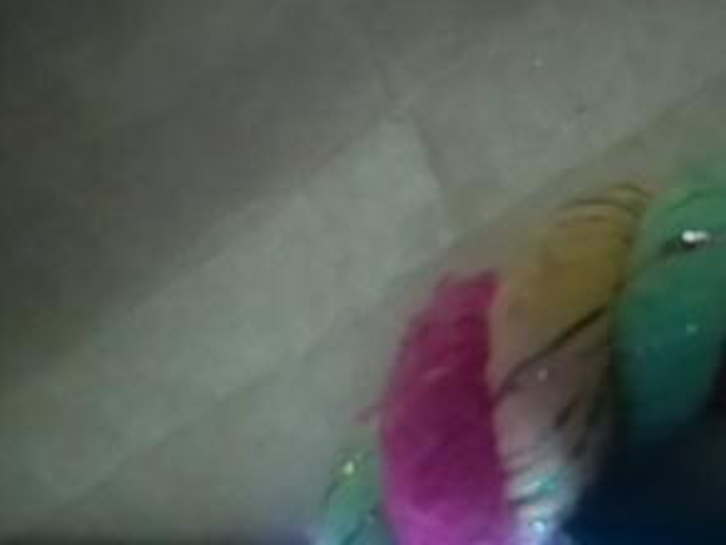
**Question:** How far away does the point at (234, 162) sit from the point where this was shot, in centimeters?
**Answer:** Roughly 7.2 centimeters

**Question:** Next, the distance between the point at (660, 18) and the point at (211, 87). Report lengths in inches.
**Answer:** Roughly 1.5 inches

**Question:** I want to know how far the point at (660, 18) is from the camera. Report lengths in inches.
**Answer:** Roughly 2.7 inches

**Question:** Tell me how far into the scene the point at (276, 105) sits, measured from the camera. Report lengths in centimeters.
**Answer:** Roughly 7.2 centimeters

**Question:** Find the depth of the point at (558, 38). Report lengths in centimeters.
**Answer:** Roughly 7.0 centimeters

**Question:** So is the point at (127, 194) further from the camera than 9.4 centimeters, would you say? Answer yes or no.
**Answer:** No

